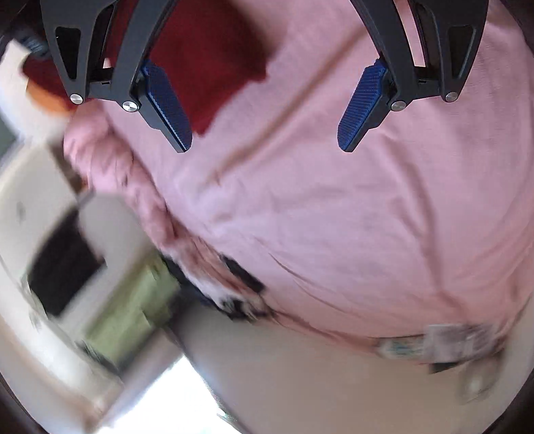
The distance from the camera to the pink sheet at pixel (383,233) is 24.0 centimeters.
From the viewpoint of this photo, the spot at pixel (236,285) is 85.1 centimeters away.
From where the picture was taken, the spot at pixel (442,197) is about 14.9 centimeters away.
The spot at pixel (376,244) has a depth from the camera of 26.4 centimeters.
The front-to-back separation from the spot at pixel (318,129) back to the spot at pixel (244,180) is 15.4 centimeters.
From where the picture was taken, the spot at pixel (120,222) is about 131.2 centimeters away.
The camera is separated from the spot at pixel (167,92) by 7.1 centimeters.
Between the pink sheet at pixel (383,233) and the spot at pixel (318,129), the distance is 15.5 centimeters.
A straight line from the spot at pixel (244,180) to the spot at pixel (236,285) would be 62.1 centimeters long.
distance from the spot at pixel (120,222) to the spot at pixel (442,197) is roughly 172.3 centimeters
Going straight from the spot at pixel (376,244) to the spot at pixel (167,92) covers 29.1 centimeters.
